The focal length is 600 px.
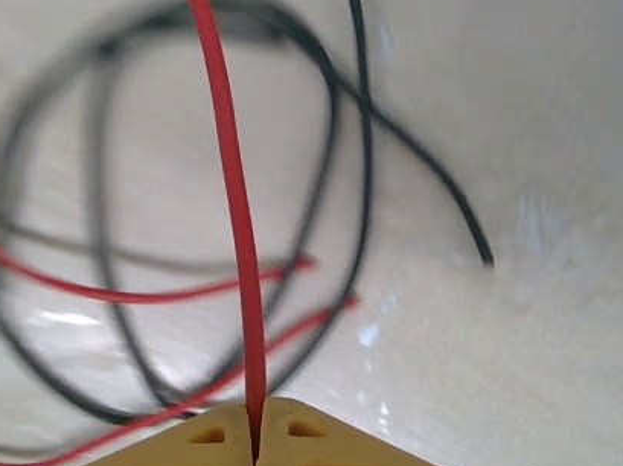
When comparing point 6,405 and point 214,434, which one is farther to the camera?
point 6,405

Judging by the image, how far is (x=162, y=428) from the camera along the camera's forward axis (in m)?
0.20

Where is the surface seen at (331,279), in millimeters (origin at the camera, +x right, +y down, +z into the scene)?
(6, 14, 189)

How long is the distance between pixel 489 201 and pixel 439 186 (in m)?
0.01

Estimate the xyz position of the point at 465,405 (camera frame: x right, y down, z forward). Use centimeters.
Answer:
(4.7, 5.3, 19.1)

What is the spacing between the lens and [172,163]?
0.19 meters

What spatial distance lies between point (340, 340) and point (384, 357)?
1.4 cm

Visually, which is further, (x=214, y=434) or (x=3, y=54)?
(x=3, y=54)

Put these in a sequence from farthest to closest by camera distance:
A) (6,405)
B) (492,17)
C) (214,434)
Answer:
(6,405)
(492,17)
(214,434)

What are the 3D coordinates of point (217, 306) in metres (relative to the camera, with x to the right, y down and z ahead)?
(-0.031, 0.024, 0.192)

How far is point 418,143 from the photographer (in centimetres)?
18.2

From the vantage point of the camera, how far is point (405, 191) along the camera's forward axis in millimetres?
184

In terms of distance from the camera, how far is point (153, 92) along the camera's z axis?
18.5 cm

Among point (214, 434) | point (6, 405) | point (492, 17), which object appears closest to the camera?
point (214, 434)

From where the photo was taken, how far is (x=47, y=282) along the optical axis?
19.5cm

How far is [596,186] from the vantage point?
181 mm

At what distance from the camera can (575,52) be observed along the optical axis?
0.18 meters

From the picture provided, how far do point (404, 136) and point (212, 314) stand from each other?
0.268 ft

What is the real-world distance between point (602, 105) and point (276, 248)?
0.340 ft

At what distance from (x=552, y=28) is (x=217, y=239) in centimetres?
11.7

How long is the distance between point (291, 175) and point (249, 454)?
0.12 metres

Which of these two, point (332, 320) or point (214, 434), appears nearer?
point (214, 434)

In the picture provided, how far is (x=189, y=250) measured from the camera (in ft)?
0.62
